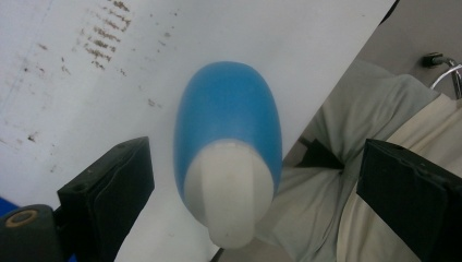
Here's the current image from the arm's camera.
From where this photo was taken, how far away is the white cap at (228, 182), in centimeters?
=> roughly 8 centimeters
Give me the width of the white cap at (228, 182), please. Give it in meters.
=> roughly 0.03 meters
